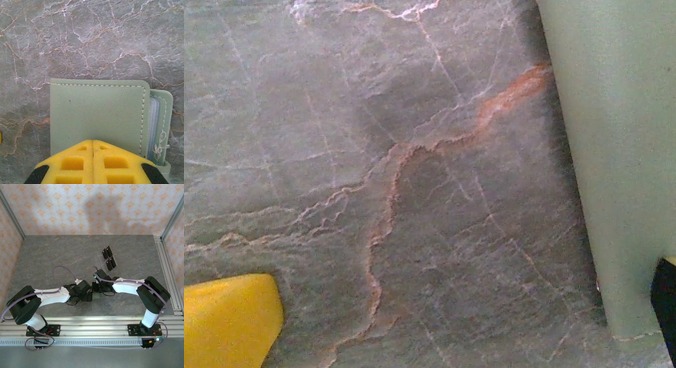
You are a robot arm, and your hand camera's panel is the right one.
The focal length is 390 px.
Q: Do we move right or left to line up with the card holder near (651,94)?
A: Right
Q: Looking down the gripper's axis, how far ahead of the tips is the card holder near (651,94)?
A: Roughly 11 millimetres
